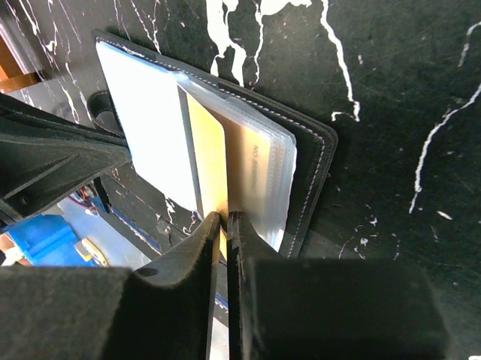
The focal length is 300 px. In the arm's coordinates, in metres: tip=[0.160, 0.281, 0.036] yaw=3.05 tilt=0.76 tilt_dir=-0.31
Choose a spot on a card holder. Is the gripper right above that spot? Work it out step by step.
Card holder: pixel (316, 139)
Spot straight below the gripper: (253, 193)
Gap right in the picture ≈ 0.030 m
Gap up in the picture ≈ 0.052 m
Picture right, in the arm's axes = (cos(yaw), sin(yaw)) = (cos(3.05), sin(3.05)) = (-0.996, 0.091)
Picture up, in the arm's axes = (-sin(yaw), cos(yaw)) = (-0.091, -0.996)
Move = gap right × picture right + gap up × picture up = 0.030 × (-0.996, 0.091) + 0.052 × (-0.091, -0.996) = (-0.035, -0.049) m
Goal = tip + move = (0.160, 0.281) + (-0.035, -0.049) = (0.125, 0.232) m
Length of the move = √((-0.035)² + (-0.049)²) = 0.060 m
Lined up (within 0.02 m)? 0.060 ≥ 0.02, so no
